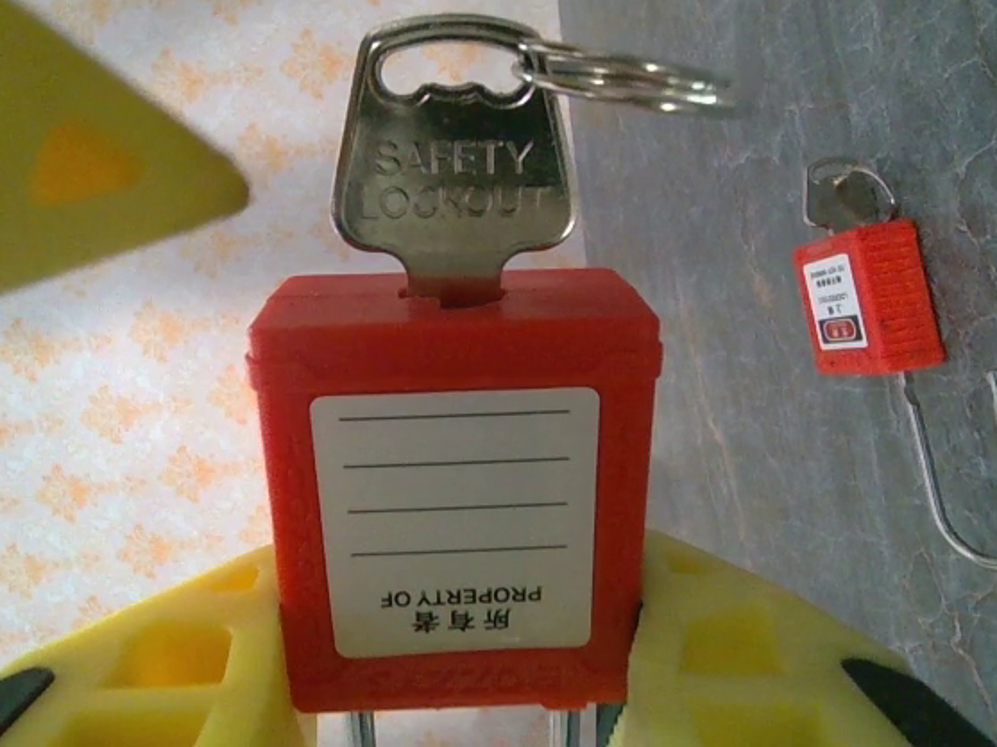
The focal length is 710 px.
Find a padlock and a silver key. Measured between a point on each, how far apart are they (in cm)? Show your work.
Padlock: at (455, 407), depth ≈ 6.5 cm
Silver key: at (451, 183), depth ≈ 6.7 cm
Difference in the image plane ≈ 2.1 cm
Depth difference = 6.7 - 6.5 = 0.2 cm
Total distance = sqrt(difference in the image plane^2 + depth difference^2) = sqrt(2.1^2 + 0.2^2) = 2.1 cm
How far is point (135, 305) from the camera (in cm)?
64.4
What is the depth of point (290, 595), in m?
0.072
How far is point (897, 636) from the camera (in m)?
0.255
